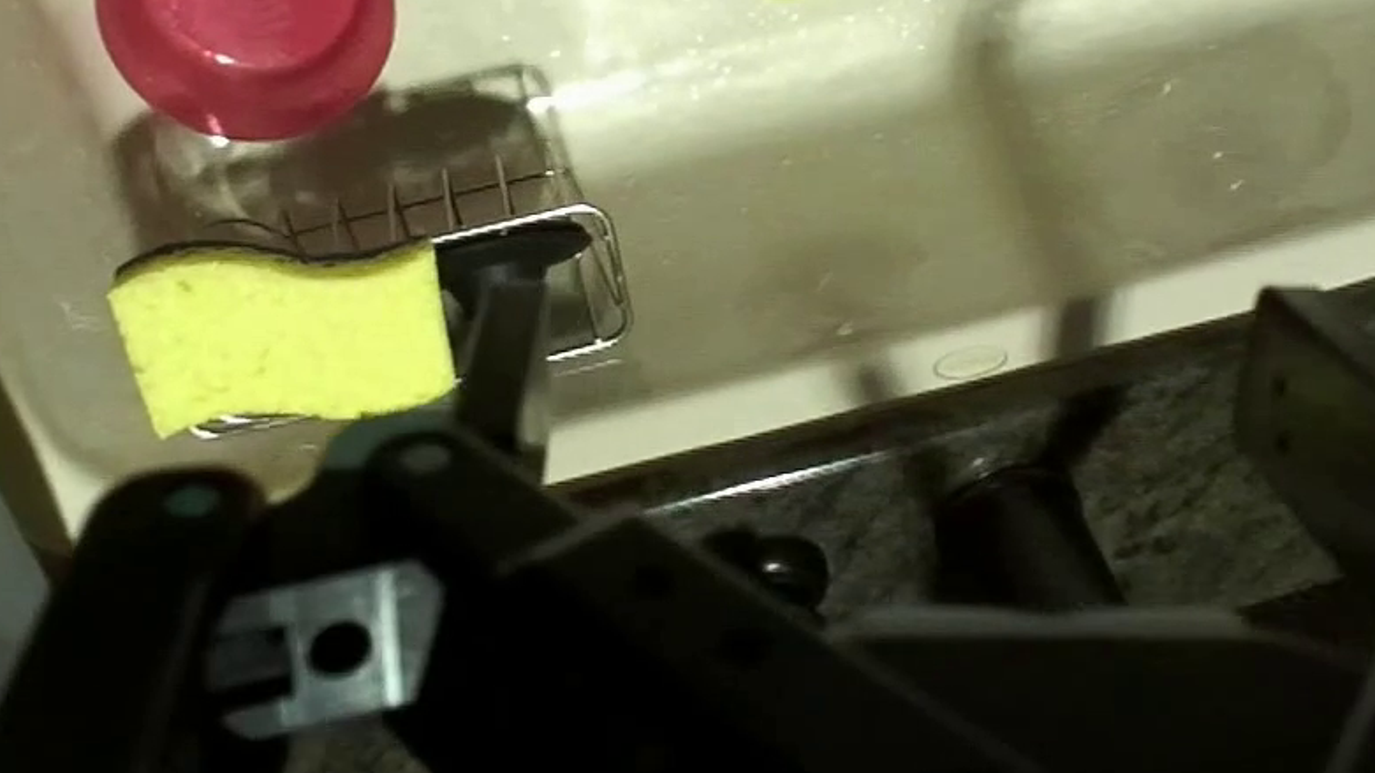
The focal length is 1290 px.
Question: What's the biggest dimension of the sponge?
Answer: Looks like 11.4cm.

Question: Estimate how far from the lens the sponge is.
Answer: It's 47.6cm away.

